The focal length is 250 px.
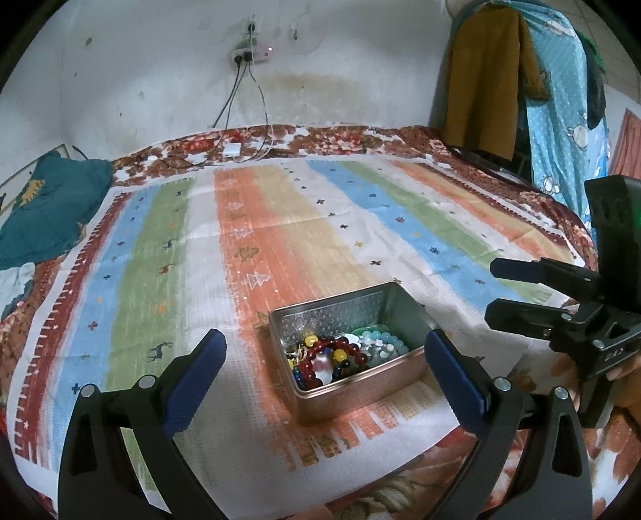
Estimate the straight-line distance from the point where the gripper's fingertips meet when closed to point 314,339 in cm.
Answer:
13.4

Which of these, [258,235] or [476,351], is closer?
[476,351]

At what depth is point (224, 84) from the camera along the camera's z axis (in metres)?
0.795

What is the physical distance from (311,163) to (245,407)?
78.7cm

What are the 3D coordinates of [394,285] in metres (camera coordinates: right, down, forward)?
(0.076, 0.022, 0.261)

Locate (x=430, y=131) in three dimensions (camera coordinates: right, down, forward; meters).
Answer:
(0.603, -0.757, 1.159)

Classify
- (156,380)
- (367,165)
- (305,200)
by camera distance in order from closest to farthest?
(156,380) < (305,200) < (367,165)

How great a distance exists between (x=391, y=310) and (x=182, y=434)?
0.847ft

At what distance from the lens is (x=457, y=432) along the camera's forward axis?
0.171m

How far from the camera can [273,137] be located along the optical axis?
946 millimetres

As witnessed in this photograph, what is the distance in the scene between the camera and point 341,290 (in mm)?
338

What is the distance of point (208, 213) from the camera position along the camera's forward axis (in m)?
0.493

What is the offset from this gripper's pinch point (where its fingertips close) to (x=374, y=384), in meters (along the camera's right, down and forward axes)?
(0.040, 0.062, 0.048)

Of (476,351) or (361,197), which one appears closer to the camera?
(476,351)

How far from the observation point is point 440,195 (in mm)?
689

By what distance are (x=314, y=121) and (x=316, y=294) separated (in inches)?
41.62

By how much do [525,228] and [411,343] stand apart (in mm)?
642

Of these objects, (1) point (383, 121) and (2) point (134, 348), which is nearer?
(2) point (134, 348)

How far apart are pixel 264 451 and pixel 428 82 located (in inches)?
66.96

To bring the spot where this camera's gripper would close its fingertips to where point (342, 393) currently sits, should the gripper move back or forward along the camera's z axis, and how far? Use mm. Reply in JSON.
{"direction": "forward", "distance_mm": 34}

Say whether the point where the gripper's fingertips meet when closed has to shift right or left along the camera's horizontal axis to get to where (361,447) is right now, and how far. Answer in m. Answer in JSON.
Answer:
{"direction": "right", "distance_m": 0.032}

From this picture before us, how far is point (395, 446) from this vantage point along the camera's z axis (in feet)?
0.552

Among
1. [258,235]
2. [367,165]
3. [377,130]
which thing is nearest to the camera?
[258,235]

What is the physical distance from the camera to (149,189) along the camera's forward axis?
0.599 m

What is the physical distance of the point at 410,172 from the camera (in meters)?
0.849

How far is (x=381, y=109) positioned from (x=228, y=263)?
123.6cm

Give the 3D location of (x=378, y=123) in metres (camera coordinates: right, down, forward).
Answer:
(0.298, -0.785, 1.186)
